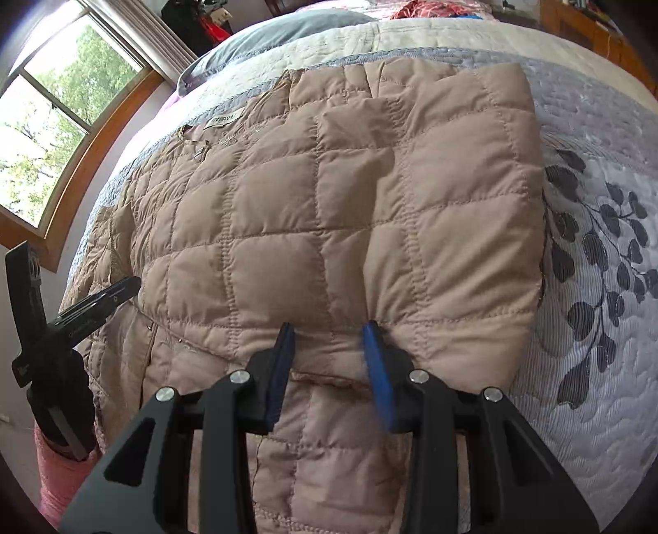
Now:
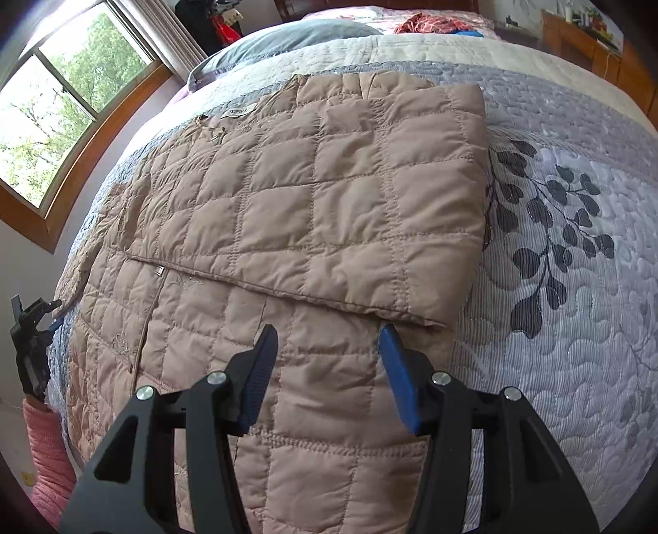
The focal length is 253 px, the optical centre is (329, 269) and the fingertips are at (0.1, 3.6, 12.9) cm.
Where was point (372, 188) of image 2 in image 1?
[395, 246]
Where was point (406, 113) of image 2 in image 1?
[433, 119]
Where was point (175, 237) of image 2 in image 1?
[156, 294]
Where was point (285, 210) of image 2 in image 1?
[285, 273]
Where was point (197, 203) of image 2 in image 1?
[172, 248]
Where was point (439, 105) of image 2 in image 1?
[475, 101]
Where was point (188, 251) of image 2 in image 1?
[175, 315]
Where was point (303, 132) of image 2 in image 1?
[295, 147]
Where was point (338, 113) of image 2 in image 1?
[342, 118]
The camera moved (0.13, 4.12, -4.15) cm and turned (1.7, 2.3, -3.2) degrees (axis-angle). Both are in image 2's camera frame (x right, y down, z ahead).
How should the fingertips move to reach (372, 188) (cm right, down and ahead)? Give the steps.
Same point in image 1: (395, 246)
Lens distortion: small
Without the rotation = (395, 246) rotated by (-1.7, -2.3, 3.2) degrees = (385, 257)
Shift in y = 257 - 188 = 69 px
Pixels from centre = 257 - 269 = -12 px
Depth = (focal length * move down - pixels from centre * move ahead) / shift = (253 * 4.12 - (-12) * (-4.15)) / 69 = (1042.36 - 49.8) / 69 = 992.56 / 69 = 14.4 cm
Right of the camera: about 2.6 cm
Down from the camera: about -4.8 cm
Offset = (right, down, depth) - fingertips = (2.6, -4.8, 14.4) - (0.1, 3.6, 12.9) = (2.5, -8.4, 1.5) cm
Between the fingers? no
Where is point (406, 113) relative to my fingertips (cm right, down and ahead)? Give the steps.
Same point in image 1: (433, 119)
Lens distortion: too large to triangulate
Depth by eye: about 15.3 cm
Right of the camera: about 5.7 cm
Down from the camera: about -11.4 cm
Offset = (right, down, depth) - fingertips = (5.7, -11.4, 15.3) - (0.1, 3.6, 12.9) = (5.6, -15.0, 2.4) cm
Between the fingers? no
